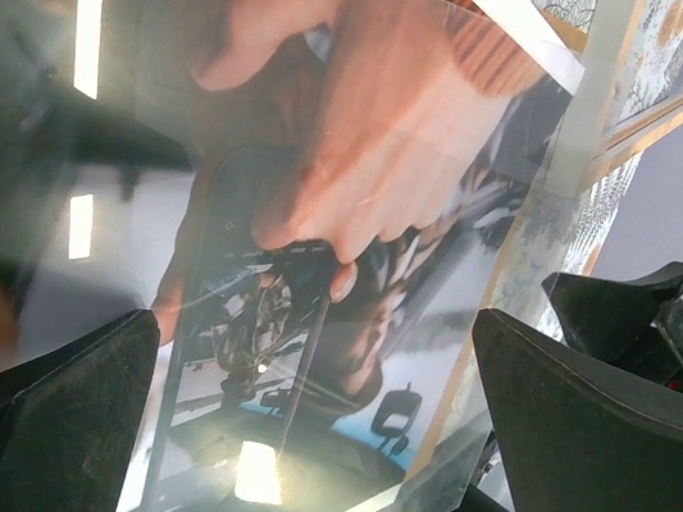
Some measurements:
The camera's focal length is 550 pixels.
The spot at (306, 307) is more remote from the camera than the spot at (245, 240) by 4 cm.
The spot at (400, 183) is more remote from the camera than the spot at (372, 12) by 5 cm.
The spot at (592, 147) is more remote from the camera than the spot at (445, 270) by 6 cm.
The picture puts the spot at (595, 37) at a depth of 32 cm.
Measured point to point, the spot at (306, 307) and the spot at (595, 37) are 25 cm apart.
